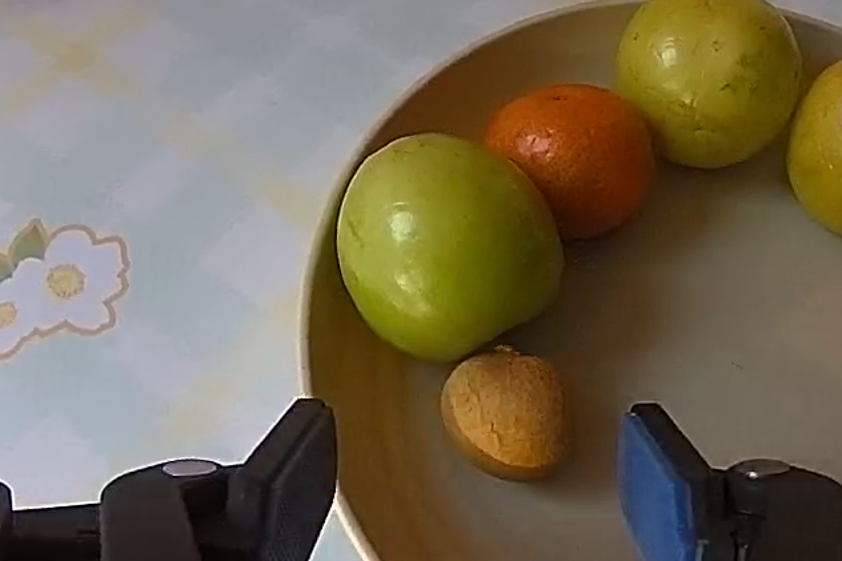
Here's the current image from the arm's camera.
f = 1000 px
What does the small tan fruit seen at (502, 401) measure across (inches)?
approximately 1.0 in

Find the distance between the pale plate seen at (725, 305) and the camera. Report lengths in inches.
approximately 9.2 in

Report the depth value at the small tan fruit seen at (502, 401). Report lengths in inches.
approximately 7.5 in

